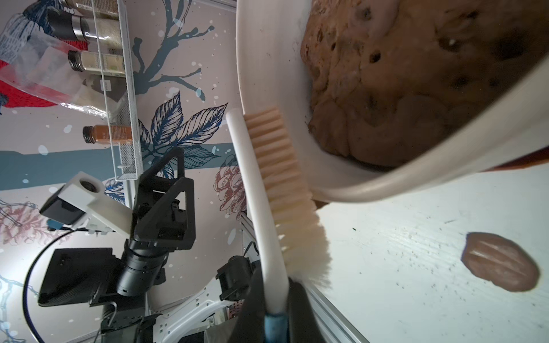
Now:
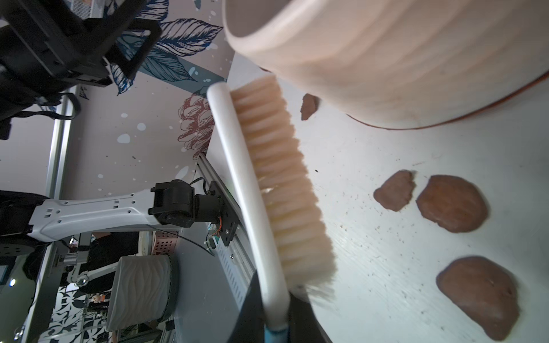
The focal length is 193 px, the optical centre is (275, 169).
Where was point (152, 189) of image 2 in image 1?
[216, 277]
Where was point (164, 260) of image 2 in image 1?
hidden
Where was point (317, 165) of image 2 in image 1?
[352, 225]
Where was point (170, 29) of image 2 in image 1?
[188, 127]
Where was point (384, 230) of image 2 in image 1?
[441, 288]
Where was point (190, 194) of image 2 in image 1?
[247, 265]
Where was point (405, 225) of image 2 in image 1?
[459, 282]
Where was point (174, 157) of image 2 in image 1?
[221, 226]
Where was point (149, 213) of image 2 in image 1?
[221, 299]
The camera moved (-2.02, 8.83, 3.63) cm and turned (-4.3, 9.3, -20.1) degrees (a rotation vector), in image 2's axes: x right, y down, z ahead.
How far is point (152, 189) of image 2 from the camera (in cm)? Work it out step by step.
Match in image 1: (216, 277)
Lens distortion: small, but non-square pixels can throw off triangulation
Depth ≈ 41.2 cm
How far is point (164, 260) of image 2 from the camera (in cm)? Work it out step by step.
Match in image 1: hidden, so can't triangulate
Depth ≈ 71.0 cm
